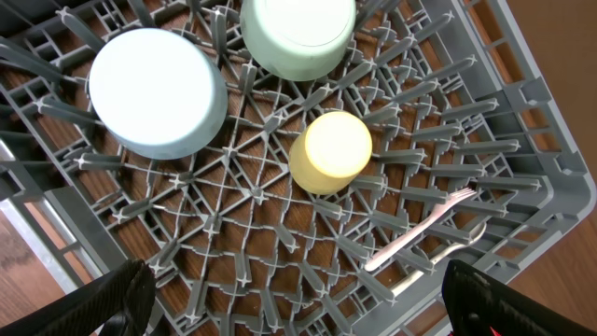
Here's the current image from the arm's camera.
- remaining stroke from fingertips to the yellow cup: 163 millimetres
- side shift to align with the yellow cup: 27 millimetres to the right
